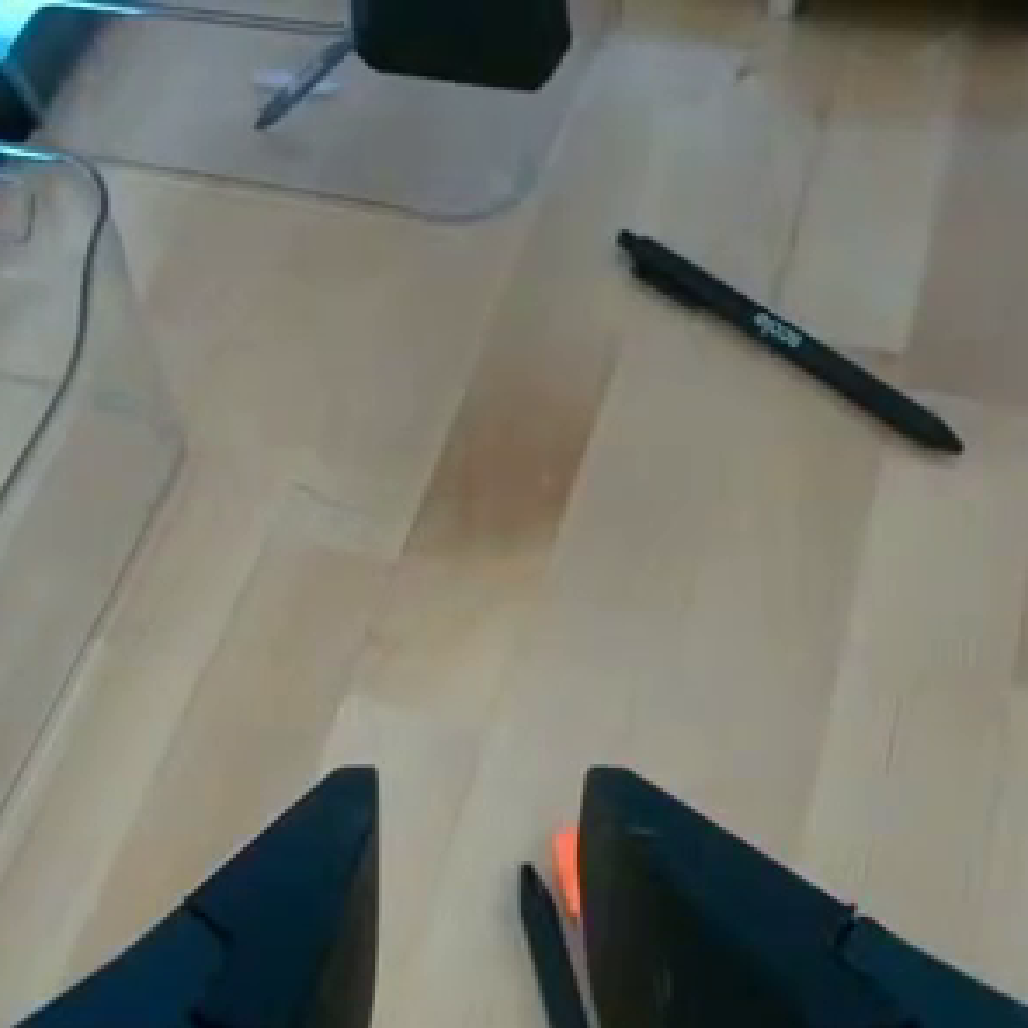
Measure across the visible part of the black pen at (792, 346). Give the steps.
Physical size ~ 14.3 cm
Edge pixels: (618, 242), (964, 450)
Size in pixels = sqrt((964 - 618)**2 + (450 - 242)**2) = 404 px
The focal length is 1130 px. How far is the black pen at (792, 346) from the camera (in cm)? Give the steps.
Depth = focal length * physical size / size in pixels = 1130 * 14.3 / 404 = 40.0 cm
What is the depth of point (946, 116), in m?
0.427
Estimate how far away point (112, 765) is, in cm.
35.7
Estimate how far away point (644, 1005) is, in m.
0.085
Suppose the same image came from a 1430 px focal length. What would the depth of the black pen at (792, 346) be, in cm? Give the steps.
Depth = focal length * physical size / size in pixels = 1430 * 14.3 / 404 = 50.6 cm
